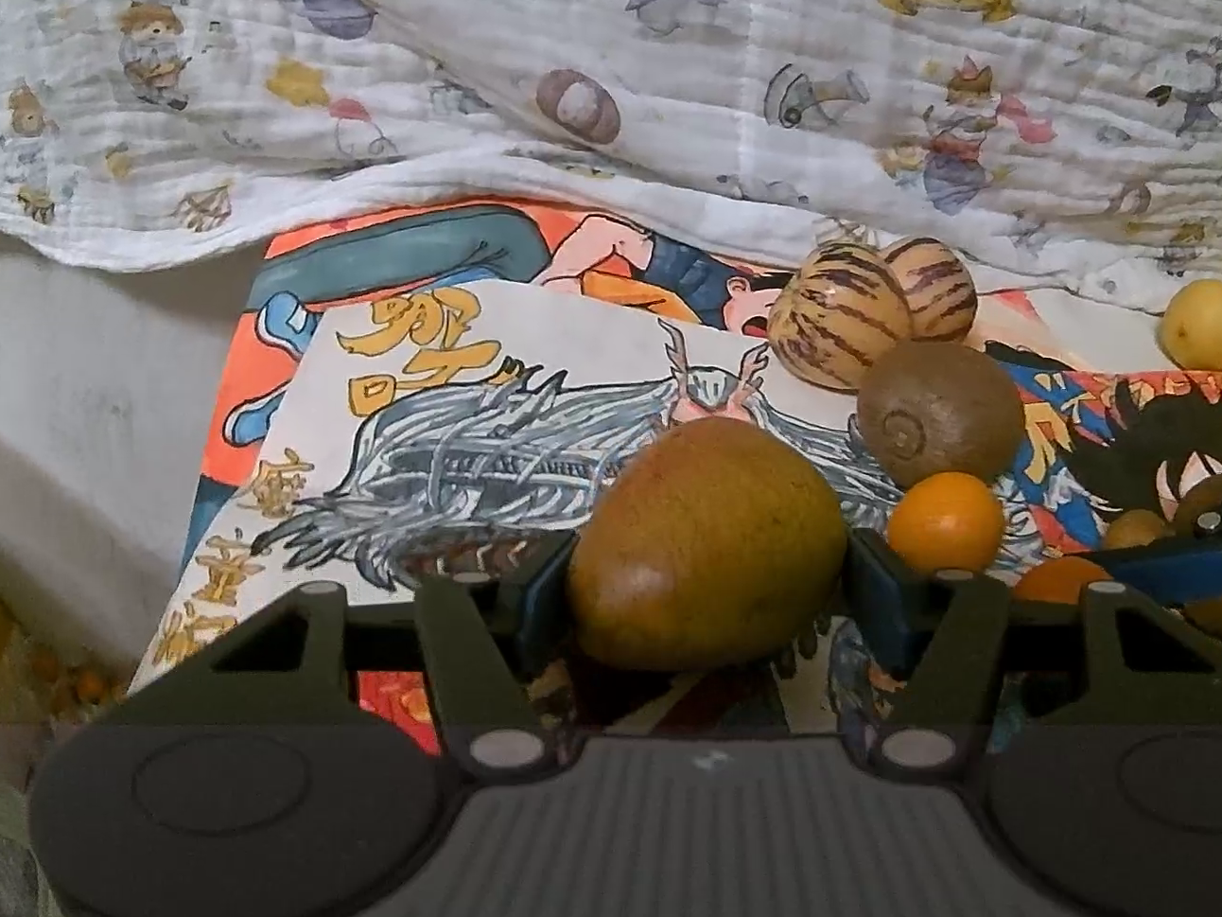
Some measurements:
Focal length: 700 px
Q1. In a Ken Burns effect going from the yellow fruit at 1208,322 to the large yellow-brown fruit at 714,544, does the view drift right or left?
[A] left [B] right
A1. A

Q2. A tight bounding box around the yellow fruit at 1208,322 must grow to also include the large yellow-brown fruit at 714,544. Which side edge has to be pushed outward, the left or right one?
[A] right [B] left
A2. B

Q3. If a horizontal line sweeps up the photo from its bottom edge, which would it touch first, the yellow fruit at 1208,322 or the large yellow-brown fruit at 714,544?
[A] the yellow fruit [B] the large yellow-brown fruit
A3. B

